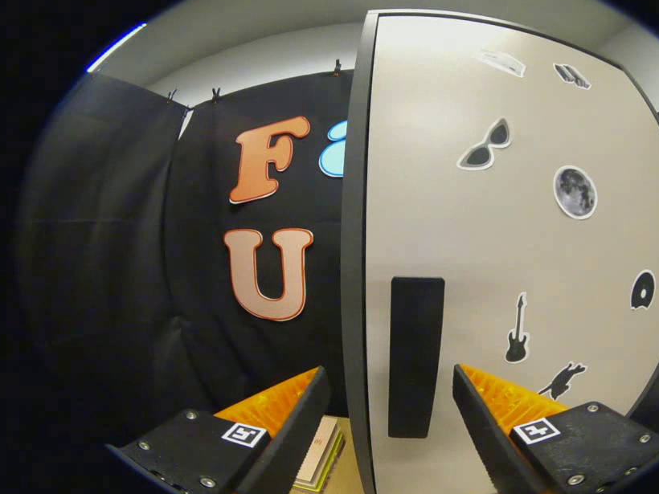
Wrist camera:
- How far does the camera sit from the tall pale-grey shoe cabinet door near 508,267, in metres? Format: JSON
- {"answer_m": 0.146}
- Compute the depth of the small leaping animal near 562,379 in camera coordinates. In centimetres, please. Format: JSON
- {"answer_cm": 12.4}
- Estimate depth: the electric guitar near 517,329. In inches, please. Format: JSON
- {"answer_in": 5.6}
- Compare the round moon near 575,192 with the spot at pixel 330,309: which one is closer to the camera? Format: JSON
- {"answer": "round moon near 575,192"}
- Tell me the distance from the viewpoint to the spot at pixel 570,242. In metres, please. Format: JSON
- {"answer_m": 0.131}
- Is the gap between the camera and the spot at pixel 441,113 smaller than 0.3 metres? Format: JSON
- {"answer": true}
